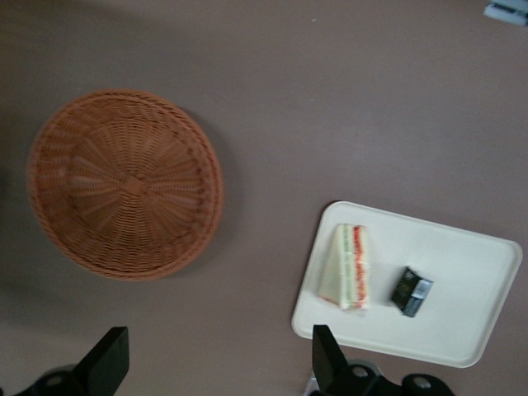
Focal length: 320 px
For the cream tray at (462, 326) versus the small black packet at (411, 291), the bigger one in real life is the cream tray.
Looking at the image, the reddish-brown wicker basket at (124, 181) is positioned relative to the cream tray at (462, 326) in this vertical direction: up.
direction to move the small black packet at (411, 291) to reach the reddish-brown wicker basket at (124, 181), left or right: left
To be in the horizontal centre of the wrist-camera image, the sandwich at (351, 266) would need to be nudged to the left.
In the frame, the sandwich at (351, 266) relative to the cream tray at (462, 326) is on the left.
